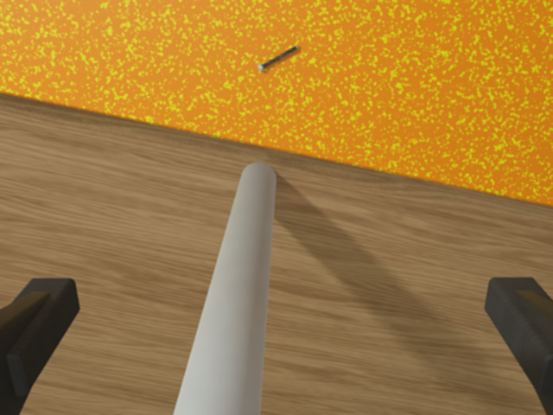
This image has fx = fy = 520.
viewer distance to the spot at (x=431, y=392)	1.56 m
est. distance the bolt at (x=276, y=59) to the spot at (x=358, y=320)	1.19 m
depth at the bolt at (x=276, y=59)	0.39 m
farthest of the spot at (x=85, y=258) and the spot at (x=430, y=167)	the spot at (x=85, y=258)
camera depth of the spot at (x=293, y=83)	0.40 m
the spot at (x=9, y=279) depth value	1.45 m
distance from camera to the spot at (x=358, y=320)	1.48 m
